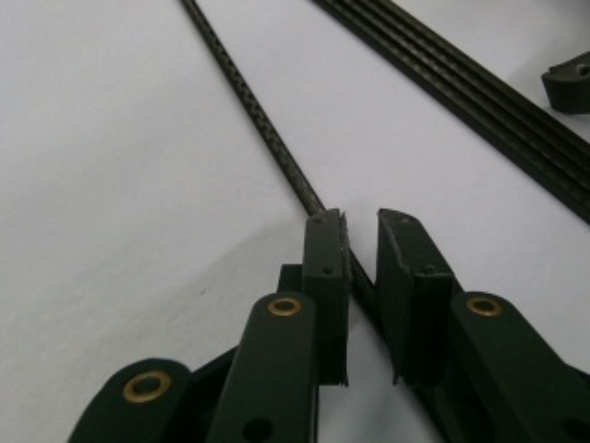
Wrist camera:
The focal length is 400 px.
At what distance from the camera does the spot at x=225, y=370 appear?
69 millimeters
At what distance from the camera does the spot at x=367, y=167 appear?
126 millimeters
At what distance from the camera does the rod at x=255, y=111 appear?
131 millimeters
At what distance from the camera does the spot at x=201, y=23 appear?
143 millimeters
